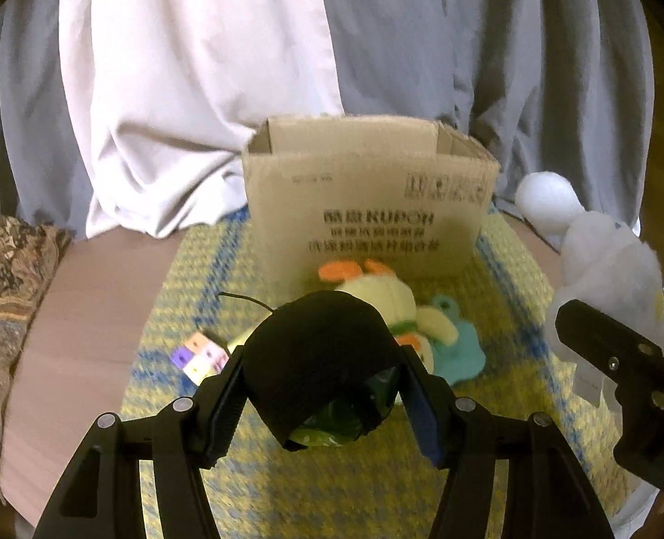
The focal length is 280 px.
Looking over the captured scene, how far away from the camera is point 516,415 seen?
0.616 feet

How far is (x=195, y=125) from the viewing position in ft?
1.084

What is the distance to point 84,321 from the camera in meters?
0.267

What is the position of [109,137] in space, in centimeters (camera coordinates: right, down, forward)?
(-30.0, -18.5, 26.2)

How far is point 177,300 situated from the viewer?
0.292 metres

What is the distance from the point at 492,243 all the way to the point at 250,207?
336 millimetres

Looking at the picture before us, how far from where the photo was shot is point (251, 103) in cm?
36.6

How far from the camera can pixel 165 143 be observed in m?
0.340

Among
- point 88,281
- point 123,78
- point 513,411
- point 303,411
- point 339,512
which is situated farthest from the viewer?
point 88,281

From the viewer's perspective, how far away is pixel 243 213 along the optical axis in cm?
42.0

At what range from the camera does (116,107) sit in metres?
0.234

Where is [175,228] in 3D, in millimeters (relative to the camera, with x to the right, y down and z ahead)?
(-250, -67, 399)

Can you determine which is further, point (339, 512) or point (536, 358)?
point (536, 358)

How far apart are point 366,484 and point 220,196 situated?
1.346 feet

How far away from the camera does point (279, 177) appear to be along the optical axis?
0.712 feet

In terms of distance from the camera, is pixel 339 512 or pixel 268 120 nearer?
pixel 339 512

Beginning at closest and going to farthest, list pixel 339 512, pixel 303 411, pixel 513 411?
pixel 303 411, pixel 339 512, pixel 513 411

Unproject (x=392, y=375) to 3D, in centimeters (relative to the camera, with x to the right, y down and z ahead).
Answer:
(2.0, 3.6, 8.9)

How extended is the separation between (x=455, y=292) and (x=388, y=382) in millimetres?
246

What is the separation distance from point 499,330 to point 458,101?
1.180ft

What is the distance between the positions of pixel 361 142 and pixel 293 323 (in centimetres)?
30.6

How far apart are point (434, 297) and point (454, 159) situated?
0.140 m

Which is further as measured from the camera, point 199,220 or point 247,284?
point 199,220
